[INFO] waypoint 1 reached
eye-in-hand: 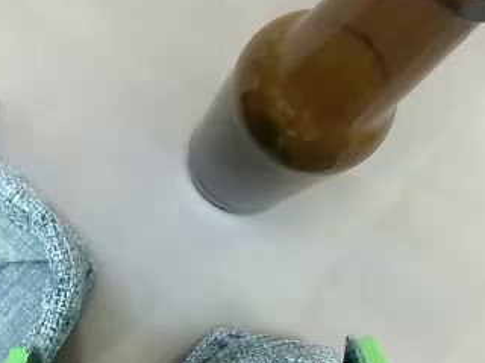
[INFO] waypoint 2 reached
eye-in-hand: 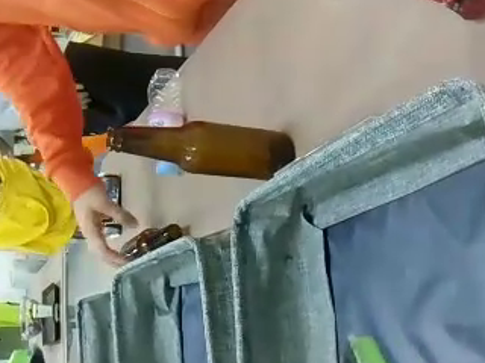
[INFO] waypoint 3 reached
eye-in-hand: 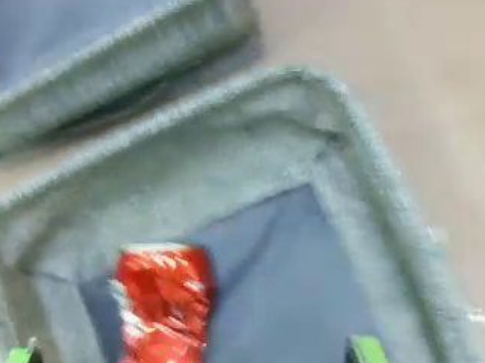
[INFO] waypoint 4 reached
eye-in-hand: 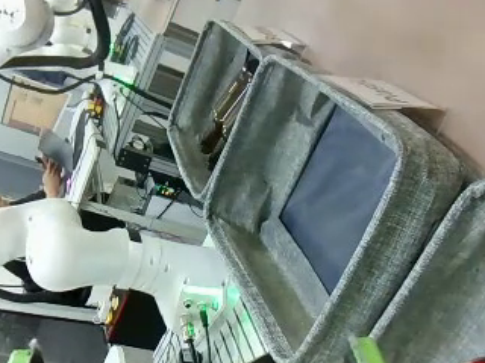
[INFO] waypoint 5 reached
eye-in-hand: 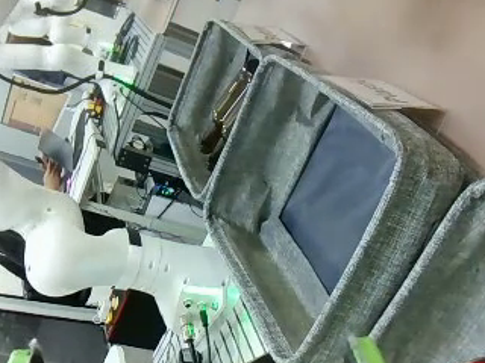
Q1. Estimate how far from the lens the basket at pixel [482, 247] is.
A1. About 35.7 cm

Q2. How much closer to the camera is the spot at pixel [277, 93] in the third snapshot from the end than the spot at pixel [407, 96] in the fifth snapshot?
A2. 23.5 cm

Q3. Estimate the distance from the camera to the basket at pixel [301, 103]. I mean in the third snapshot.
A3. About 29.4 cm

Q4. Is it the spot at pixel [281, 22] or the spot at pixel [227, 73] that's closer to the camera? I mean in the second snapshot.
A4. The spot at pixel [281, 22]

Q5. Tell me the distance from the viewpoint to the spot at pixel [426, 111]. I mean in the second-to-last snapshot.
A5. About 48.8 cm

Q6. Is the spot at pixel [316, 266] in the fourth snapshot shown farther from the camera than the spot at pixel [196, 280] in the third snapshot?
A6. Yep

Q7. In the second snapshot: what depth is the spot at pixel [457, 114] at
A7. About 31.5 cm

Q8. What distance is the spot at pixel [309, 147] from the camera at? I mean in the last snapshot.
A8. About 65.2 cm

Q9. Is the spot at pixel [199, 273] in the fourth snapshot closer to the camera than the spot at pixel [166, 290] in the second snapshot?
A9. Nope

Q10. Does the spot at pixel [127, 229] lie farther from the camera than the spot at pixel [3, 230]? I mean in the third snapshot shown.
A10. Yep

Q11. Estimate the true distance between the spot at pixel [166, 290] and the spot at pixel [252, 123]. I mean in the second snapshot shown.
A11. About 29.4 cm

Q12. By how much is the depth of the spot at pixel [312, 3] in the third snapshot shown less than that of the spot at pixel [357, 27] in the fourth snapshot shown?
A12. 27.7 cm

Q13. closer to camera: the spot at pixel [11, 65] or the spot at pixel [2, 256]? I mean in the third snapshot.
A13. The spot at pixel [2, 256]

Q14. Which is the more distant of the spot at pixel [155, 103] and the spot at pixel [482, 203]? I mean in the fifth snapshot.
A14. The spot at pixel [155, 103]

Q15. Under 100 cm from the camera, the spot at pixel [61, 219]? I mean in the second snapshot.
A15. Nope

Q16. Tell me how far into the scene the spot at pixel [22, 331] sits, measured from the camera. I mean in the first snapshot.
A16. About 21.3 cm

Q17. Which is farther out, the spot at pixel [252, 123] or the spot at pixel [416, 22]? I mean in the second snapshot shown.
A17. The spot at pixel [252, 123]

